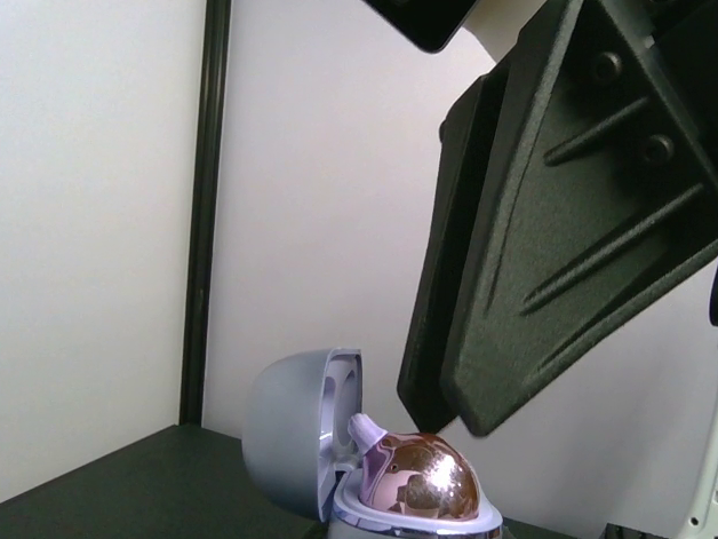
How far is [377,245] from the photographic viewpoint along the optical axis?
75.7 cm

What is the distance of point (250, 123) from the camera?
84.7 cm

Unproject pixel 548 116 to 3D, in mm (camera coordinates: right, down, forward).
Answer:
(39, -31, 98)

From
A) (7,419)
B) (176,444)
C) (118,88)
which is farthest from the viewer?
(176,444)

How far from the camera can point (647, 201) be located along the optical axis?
99 mm

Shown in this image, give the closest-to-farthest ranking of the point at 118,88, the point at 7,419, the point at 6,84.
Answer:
the point at 6,84
the point at 7,419
the point at 118,88

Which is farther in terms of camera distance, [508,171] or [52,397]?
[52,397]

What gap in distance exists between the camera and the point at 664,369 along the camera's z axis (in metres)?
0.607

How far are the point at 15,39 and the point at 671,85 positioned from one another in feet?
2.319

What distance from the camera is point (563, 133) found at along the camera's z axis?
98mm

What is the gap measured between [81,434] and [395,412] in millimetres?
449

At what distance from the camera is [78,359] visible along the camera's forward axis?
72.3cm

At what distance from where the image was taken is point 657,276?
0.312ft

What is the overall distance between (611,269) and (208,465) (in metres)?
0.782

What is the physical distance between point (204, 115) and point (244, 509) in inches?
24.18

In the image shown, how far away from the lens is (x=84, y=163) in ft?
2.265

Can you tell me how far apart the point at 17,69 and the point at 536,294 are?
70.5 cm

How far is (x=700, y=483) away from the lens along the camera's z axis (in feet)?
1.166

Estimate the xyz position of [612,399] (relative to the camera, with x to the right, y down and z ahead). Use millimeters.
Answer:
(340, 175, 634)

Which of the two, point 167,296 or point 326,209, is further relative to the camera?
point 167,296

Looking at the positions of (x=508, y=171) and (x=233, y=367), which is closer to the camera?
(x=508, y=171)

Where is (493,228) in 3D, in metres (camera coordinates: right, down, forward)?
(0.025, -0.008, 0.090)

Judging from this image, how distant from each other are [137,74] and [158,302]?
0.345 meters
